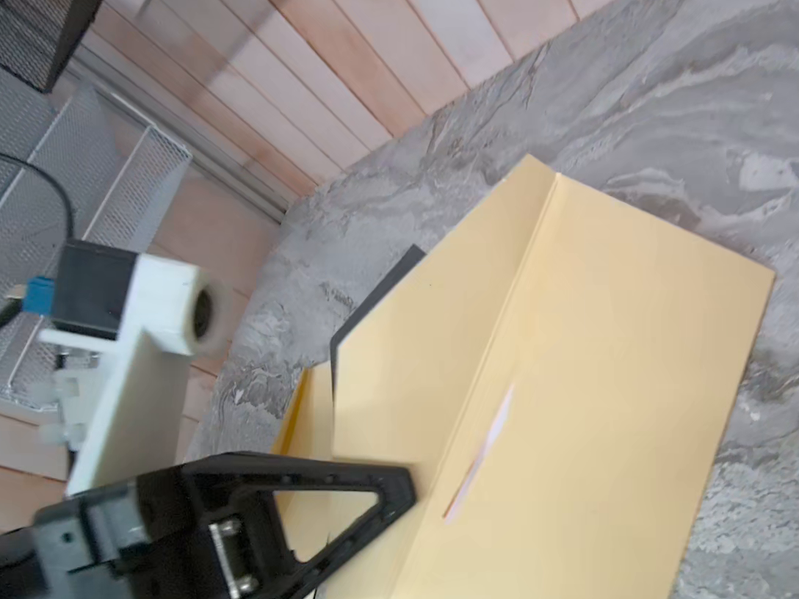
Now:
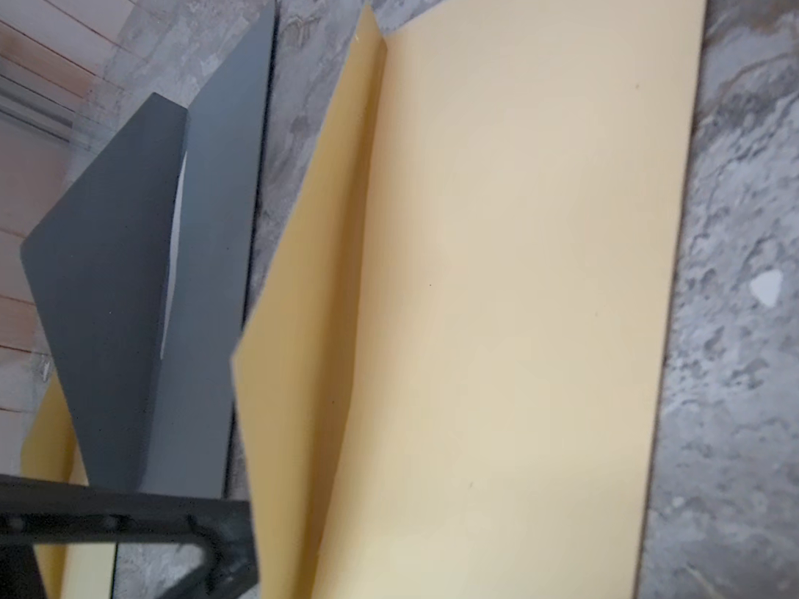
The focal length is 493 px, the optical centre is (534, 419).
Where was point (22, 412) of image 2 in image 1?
[200, 420]
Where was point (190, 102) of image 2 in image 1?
[428, 249]
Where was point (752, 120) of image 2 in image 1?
out of view
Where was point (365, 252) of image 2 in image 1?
hidden
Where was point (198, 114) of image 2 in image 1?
hidden
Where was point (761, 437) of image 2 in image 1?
out of view
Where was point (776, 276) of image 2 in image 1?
out of view
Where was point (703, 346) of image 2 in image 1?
out of view
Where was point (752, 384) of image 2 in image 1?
out of view
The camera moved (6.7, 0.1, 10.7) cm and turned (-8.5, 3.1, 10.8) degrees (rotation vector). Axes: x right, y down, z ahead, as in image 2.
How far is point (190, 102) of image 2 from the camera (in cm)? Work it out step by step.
Match in image 1: (428, 249)
Lens distortion: small, but non-square pixels can throw off triangulation
Depth: about 31.2 cm
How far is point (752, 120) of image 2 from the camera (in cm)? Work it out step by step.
Match in image 1: out of view, so can't triangulate
Depth: about 9.2 cm
